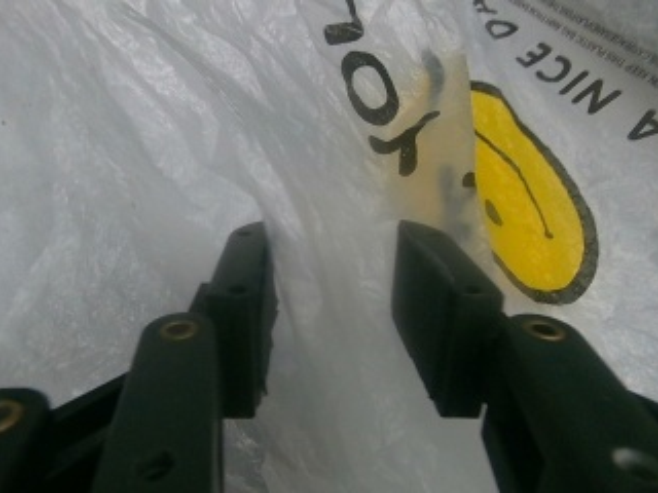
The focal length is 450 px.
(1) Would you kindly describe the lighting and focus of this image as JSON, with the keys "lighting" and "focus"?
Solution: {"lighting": "dim and fairly even", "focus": "slightly soft"}
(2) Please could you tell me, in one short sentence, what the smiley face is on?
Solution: The smiley face is printed on the plastic bag.
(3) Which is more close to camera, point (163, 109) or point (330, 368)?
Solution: point (330, 368)
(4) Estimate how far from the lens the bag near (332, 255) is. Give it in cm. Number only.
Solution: 12.9
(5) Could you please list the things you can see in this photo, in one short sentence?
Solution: I can see a crinkled, translucent white plastic bag printed with a yellow smiley face and dark lettering, and two dark gripper fingers.
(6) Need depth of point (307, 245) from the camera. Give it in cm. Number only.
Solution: 12.7
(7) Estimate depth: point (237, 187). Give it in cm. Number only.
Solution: 12.6
